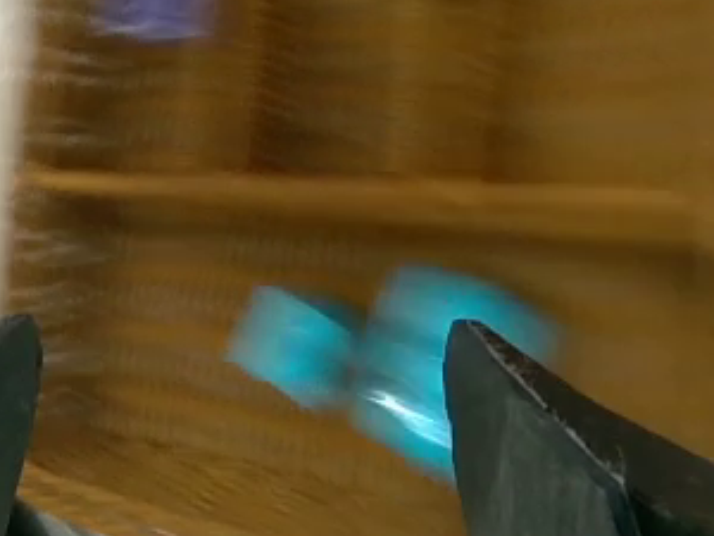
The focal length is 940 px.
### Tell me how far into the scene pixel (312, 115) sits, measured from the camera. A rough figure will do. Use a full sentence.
Seen from the camera, pixel (312, 115) lies at a depth of 0.36 m.

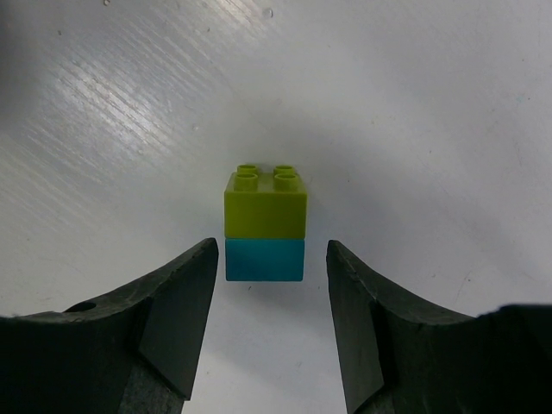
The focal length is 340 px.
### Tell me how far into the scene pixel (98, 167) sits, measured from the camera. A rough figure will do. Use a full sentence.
Seen from the camera, pixel (98, 167) lies at a depth of 0.15 m.

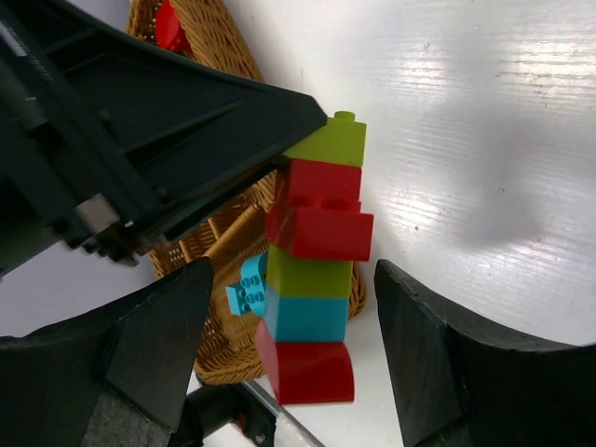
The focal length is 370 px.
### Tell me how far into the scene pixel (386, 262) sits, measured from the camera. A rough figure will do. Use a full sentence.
Seen from the camera, pixel (386, 262) lies at a depth of 0.14 m.

